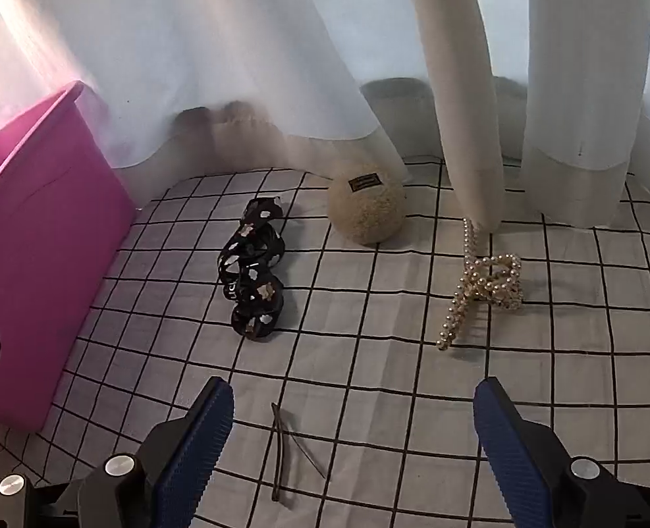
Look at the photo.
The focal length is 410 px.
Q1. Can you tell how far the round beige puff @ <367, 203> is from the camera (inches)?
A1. Close to 12.3 inches.

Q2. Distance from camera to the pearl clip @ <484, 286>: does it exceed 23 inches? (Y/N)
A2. N

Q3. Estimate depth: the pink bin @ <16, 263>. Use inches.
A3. The depth is 11.4 inches.

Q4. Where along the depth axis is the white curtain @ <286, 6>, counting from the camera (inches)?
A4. It's about 9.3 inches away.

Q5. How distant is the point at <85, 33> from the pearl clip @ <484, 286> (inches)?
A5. That's roughly 16.4 inches.

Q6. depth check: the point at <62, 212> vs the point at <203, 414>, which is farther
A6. The point at <62, 212> is the farther one.

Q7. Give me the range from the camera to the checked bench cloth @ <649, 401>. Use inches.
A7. It's 7.7 inches away.

